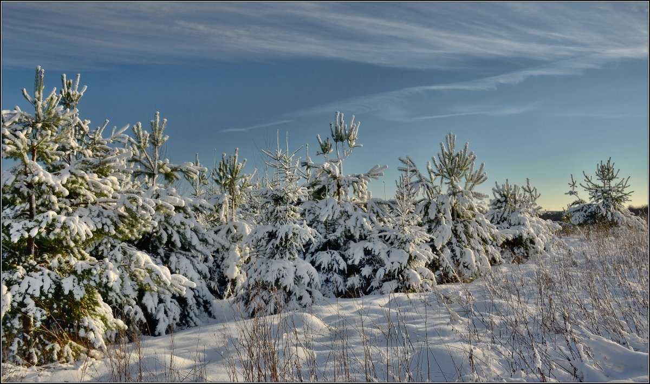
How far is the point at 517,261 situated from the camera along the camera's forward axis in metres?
11.5

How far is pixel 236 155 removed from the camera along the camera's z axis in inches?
387

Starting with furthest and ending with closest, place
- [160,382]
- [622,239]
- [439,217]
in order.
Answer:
1. [622,239]
2. [439,217]
3. [160,382]

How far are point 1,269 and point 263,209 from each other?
5.15m

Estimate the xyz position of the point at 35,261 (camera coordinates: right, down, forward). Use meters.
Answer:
(-3.98, 0.95, 5.00)

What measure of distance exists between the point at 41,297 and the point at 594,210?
76.9 ft

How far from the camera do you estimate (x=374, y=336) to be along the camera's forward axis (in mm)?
4879

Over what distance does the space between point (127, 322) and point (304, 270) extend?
3.50 m

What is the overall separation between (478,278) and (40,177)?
31.2 feet

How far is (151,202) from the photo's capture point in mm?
5617

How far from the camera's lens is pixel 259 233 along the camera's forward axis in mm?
8242

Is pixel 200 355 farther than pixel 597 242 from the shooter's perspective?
No

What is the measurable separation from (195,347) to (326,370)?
2.14 metres

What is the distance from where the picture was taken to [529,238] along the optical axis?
39.7ft

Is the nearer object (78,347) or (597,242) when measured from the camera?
(78,347)

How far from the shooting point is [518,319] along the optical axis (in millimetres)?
4891

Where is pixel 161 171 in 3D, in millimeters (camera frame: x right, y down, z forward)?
(-3555, -447, 7891)

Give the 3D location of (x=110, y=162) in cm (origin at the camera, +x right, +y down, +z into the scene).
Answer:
(-338, -46, 574)

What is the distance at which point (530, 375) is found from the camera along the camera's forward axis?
3.58 metres

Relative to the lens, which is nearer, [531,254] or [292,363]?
[292,363]

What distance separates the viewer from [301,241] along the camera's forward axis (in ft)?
31.0

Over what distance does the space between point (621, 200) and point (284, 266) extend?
66.2 feet

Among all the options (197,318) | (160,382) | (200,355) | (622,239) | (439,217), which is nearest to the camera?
(160,382)
